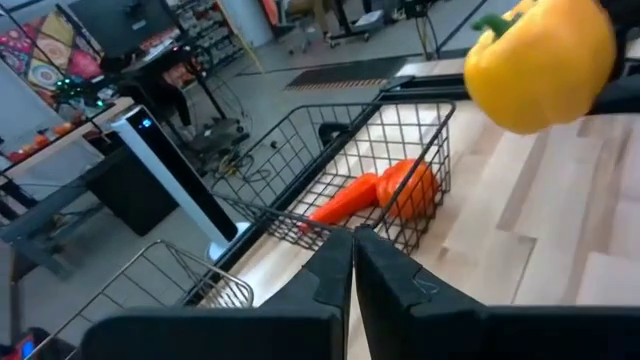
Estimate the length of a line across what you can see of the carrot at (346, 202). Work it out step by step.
Real span ≈ 3.8 cm
Edges: (339, 191), (354, 212)
Span in the image = √((354 - 339)² + (212 - 191)²) = 26 px
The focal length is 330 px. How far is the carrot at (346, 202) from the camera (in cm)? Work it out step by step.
Distance = focal length · real span / span in the image = 330 · 3.8 / 26 = 48.2 cm
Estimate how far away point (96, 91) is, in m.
2.891
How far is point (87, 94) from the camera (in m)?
2.860
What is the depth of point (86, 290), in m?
2.217
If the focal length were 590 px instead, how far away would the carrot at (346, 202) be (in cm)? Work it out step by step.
Distance = focal length · real span / span in the image = 590 · 3.8 / 26 = 86.2 cm
